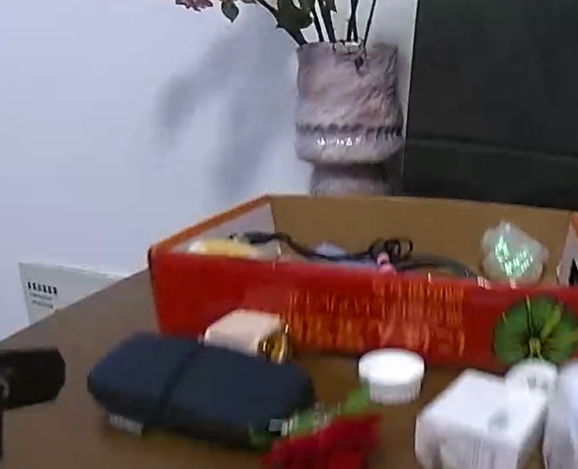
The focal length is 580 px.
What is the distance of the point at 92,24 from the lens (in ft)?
3.381

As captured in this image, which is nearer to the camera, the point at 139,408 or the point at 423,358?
the point at 139,408

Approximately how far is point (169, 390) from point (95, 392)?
5.6cm

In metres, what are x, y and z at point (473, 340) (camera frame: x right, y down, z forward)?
(0.117, 0.067, 0.355)

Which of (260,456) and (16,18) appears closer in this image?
(260,456)

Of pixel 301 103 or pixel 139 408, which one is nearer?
pixel 139 408

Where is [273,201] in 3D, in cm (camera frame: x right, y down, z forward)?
(-1.7, -3.6, 64.0)

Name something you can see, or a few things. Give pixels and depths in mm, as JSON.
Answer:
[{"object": "red box", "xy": [378, 317], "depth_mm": 378}, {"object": "dark blue pouch", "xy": [197, 387], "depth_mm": 316}, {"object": "black bag", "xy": [523, 81], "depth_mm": 562}]

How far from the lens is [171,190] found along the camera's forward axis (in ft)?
3.299

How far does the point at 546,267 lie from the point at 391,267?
0.159 m

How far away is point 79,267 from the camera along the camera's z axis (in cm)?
118.9

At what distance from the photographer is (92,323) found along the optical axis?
0.502 meters

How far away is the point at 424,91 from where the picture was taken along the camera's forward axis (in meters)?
0.622

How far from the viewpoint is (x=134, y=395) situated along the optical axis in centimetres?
31.9

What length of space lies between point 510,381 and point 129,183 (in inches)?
34.83

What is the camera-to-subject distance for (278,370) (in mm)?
334

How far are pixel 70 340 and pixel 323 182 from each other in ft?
1.198

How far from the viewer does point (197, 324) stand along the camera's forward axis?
0.441m
